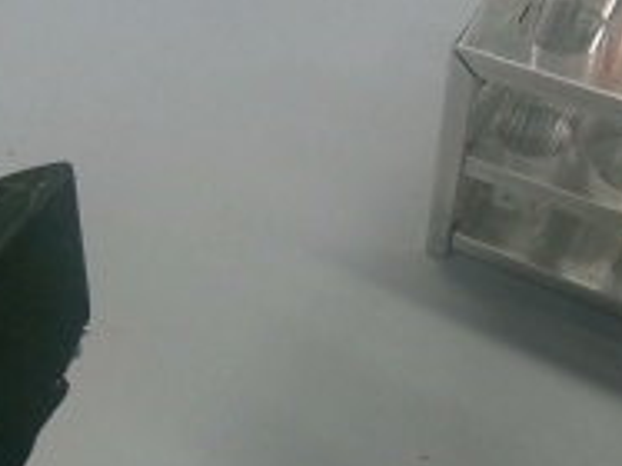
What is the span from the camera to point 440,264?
199 millimetres

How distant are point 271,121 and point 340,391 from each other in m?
0.095

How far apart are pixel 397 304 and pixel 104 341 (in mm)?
77

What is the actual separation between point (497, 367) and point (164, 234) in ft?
0.323

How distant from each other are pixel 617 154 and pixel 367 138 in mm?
88

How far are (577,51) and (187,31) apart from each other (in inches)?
6.29

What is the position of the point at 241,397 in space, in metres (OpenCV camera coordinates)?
(-0.017, 0.040, 0.178)

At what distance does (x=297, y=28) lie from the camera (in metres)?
0.260

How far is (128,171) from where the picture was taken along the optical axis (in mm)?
223

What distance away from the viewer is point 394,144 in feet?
0.741

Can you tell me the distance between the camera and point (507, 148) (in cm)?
16.6

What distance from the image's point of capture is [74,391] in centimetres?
18.1

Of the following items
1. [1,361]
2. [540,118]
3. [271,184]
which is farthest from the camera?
[271,184]

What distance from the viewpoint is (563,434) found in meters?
0.171

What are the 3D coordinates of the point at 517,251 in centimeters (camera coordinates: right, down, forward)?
(5.3, 0.5, 18.8)

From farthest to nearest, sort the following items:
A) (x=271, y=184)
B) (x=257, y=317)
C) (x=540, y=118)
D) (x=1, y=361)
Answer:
(x=271, y=184) > (x=257, y=317) > (x=540, y=118) > (x=1, y=361)

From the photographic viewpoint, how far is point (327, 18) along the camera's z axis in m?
0.263

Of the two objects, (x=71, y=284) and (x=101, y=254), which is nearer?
(x=71, y=284)

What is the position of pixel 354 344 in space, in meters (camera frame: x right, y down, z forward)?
(0.011, 0.028, 0.186)

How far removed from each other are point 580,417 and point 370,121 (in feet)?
0.357

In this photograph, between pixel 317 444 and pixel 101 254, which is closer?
pixel 317 444

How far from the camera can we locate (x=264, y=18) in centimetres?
26.5

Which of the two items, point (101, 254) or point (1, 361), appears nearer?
point (1, 361)
